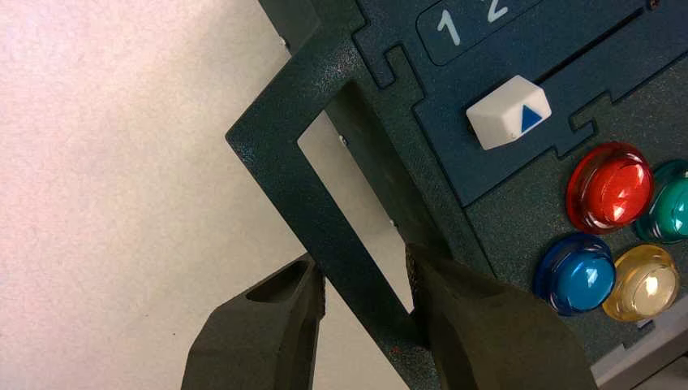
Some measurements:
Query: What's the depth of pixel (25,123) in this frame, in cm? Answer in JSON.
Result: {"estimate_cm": 19.9}
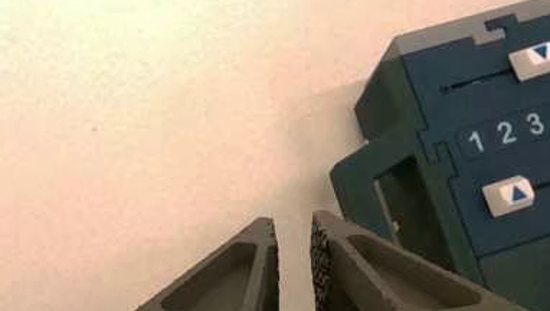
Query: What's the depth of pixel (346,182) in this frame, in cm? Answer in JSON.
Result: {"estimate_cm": 28.8}
